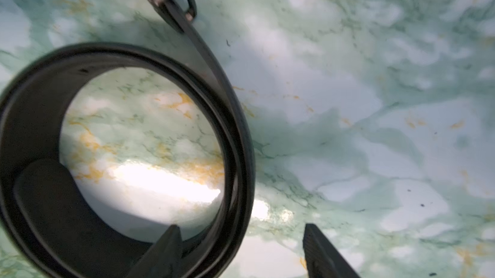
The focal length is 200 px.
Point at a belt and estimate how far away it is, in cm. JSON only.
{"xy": [114, 269], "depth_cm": 12.9}
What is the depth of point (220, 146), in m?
0.114
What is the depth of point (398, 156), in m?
0.136
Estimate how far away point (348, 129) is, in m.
0.135
